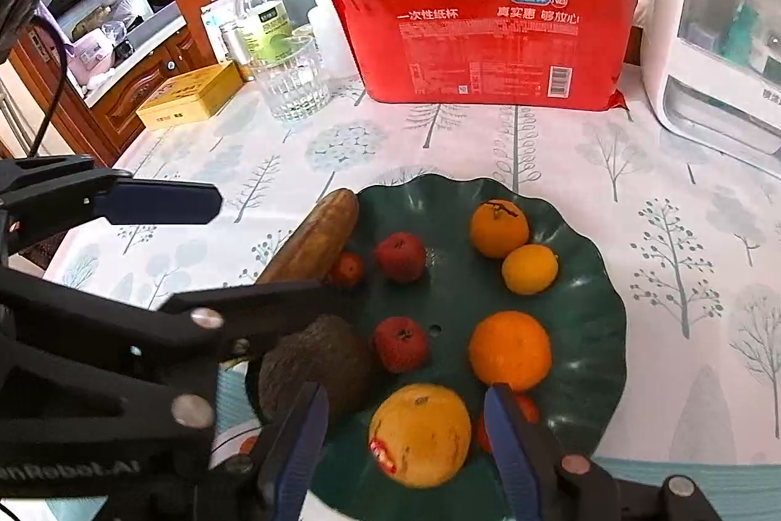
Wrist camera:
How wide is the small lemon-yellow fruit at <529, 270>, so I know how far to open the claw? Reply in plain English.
roughly 0.038 meters
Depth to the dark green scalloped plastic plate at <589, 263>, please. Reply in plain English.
About 0.225 meters.
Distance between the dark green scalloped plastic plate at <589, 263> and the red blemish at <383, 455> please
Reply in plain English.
That's roughly 0.173 meters.
